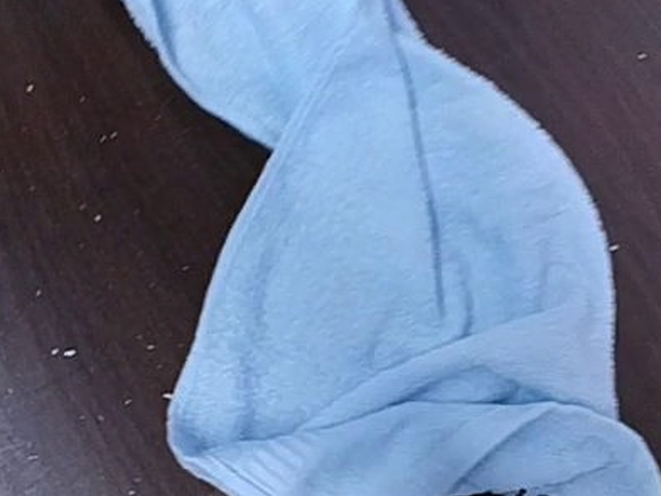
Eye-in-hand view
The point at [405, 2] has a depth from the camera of 34.2 cm.
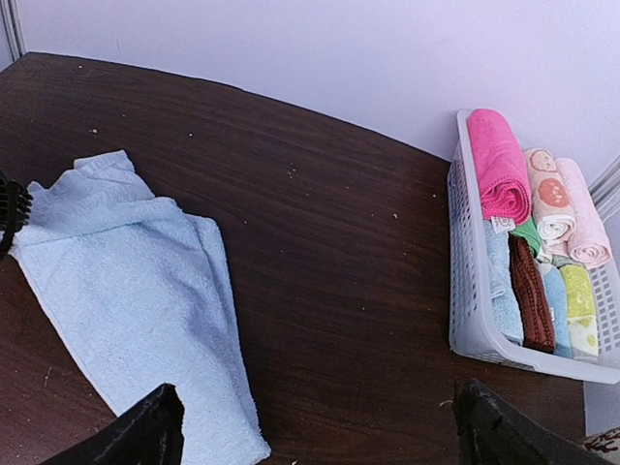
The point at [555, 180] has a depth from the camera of 35.0 cm.
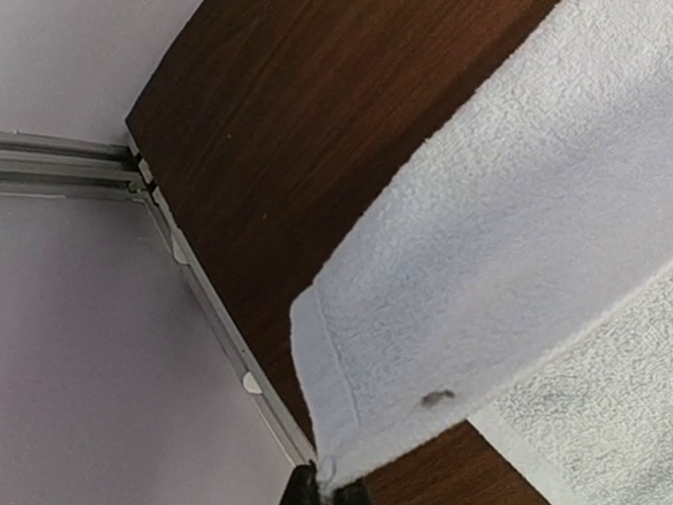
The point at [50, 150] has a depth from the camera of 26.6 cm.
